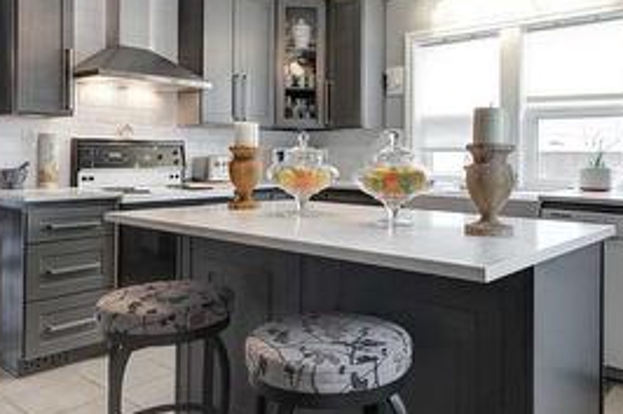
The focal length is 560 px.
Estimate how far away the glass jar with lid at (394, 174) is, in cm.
172.9
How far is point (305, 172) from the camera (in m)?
1.995
